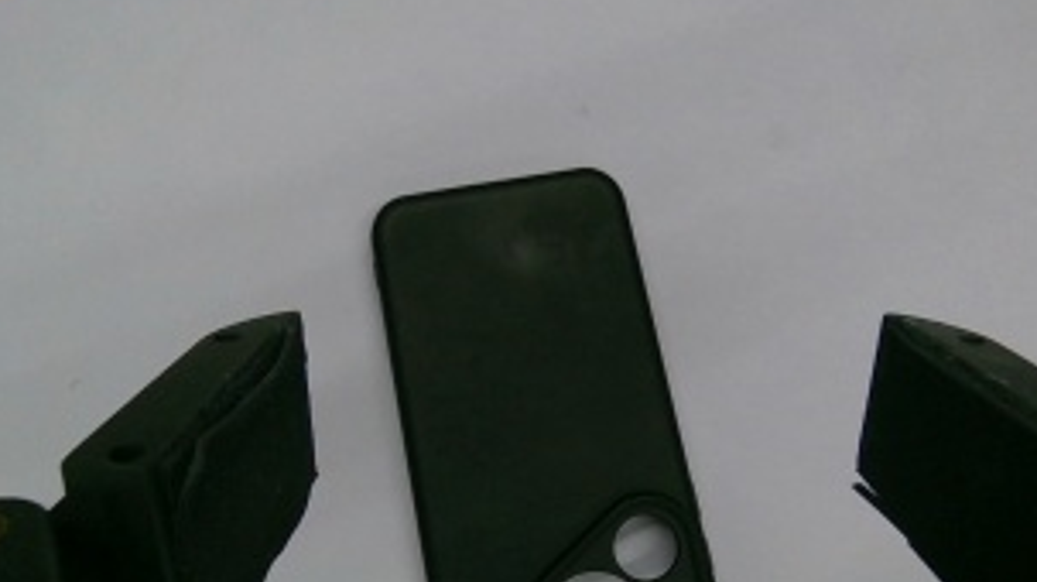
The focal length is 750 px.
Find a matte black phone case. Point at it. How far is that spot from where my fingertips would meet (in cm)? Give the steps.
Where the fingertips would meet: at (607, 369), depth ≈ 11.2 cm
Matte black phone case: at (542, 460), depth ≈ 20.9 cm
Forward = object depth - fingertip depth = 20.9 - 11.2 = 9.7 cm
Right of the fingertips ≈ -0.9 cm
Down from the fingertips ≈ 2.7 cm
Straight-line distance = √(forward² + right² + down²) = √(9.7² + (-0.9)² + 2.7²) = 10.1 cm
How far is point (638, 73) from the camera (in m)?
0.246
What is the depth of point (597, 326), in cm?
21.7
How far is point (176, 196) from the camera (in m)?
0.228
